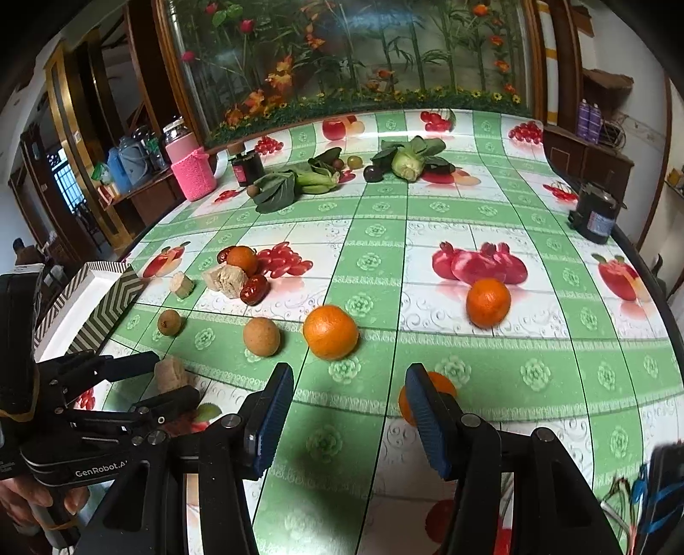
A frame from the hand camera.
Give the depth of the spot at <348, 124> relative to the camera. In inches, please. Looking through the camera, the spot at <348, 124> is about 18.1 in away.
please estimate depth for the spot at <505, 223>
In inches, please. The distance from the camera to the spot at <505, 223> is 9.5 in.
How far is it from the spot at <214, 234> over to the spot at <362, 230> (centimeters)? Taking depth into account, the spot at <214, 234> and the spot at <362, 230> are 21.6 cm apart.
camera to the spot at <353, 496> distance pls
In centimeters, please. The spot at <353, 496> has a depth from the camera of 11.0 cm.
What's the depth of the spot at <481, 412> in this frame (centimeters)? In camera coordinates, the spot at <481, 412> has a depth of 12.9 cm.
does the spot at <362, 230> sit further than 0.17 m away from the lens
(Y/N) Y
